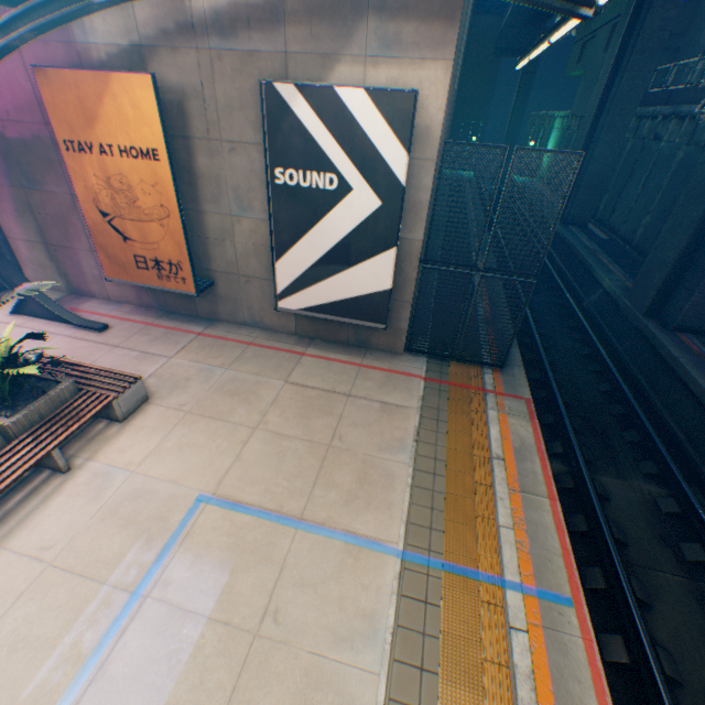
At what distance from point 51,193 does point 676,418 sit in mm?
17533

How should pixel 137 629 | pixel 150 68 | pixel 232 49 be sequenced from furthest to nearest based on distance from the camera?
1. pixel 150 68
2. pixel 232 49
3. pixel 137 629

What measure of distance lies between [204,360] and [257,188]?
4186mm

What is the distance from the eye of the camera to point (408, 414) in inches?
294

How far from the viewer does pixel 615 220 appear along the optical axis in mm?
20719

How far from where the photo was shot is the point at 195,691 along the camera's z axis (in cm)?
379

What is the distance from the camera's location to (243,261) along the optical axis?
29.3 ft

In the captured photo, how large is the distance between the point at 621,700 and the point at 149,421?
8682 mm

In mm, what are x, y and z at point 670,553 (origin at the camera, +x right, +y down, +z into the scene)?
(5976, 3781, 6629)

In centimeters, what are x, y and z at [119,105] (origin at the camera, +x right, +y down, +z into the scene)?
(-447, -474, 676)

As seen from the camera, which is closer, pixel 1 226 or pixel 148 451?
pixel 148 451

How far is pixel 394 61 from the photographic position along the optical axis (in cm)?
609

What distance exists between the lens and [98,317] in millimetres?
9914

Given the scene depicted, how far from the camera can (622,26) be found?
18.1 metres

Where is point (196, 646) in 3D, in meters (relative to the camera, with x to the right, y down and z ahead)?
(-1.81, 3.42, 4.10)

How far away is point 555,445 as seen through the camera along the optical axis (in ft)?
27.9

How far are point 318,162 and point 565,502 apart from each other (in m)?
8.40

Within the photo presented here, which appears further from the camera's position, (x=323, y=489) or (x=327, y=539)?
(x=323, y=489)

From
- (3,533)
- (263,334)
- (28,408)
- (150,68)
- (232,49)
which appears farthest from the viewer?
(263,334)

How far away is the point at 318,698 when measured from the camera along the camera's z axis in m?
3.80

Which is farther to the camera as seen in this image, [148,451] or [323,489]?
[148,451]

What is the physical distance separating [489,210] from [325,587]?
719 cm

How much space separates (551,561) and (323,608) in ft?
11.1
